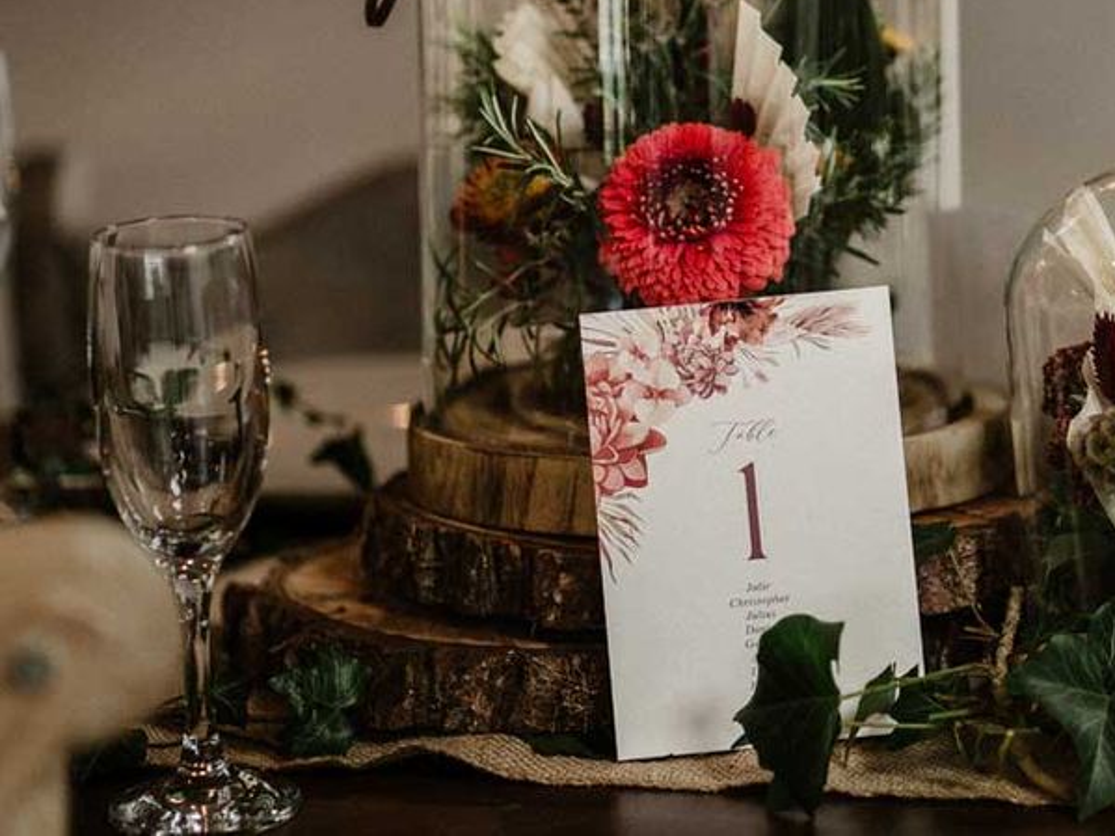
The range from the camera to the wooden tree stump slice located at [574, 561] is 109.7 centimetres.
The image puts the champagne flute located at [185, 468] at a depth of 101.4 centimetres.
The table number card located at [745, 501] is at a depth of 108.6 centimetres.
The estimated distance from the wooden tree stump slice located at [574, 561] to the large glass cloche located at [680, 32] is 20.6 centimetres.
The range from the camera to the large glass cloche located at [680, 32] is 116.4 centimetres.
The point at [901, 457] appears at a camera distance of 110.1 centimetres.
